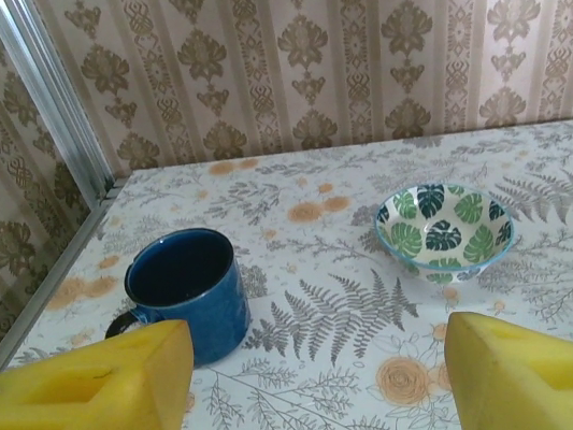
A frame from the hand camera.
<question>If the end effector travels 50 centimetres straight along where it's pointed, does it stop short of the mug? Answer yes or no.</question>
<answer>No</answer>
<question>How far does the mug sit to either side of the jaws? Round it.</question>
<answer>Left by 11 centimetres</answer>
